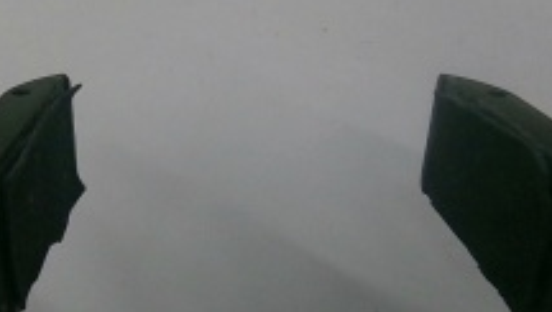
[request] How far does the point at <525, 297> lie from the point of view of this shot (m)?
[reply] 0.082m
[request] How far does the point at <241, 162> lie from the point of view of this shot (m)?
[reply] 0.143m
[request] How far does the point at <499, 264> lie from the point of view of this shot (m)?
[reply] 0.087m
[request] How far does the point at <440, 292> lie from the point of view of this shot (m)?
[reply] 0.124m
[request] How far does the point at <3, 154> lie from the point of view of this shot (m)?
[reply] 0.069m
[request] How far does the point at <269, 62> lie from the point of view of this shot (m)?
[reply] 0.163m
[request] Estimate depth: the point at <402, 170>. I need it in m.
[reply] 0.142m
